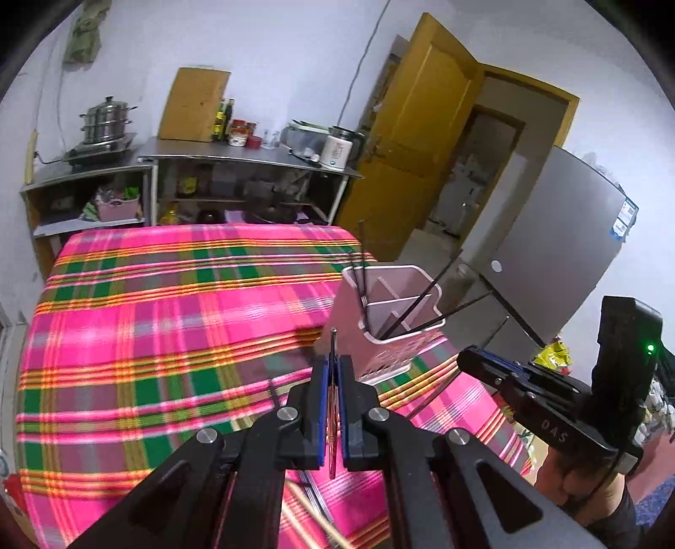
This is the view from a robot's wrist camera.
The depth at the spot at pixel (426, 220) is 3.42m.
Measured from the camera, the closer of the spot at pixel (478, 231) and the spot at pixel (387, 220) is the spot at pixel (387, 220).
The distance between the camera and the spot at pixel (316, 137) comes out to 1.30m.
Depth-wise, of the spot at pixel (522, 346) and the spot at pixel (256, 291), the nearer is the spot at pixel (256, 291).
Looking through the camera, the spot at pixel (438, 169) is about 1.77m away.
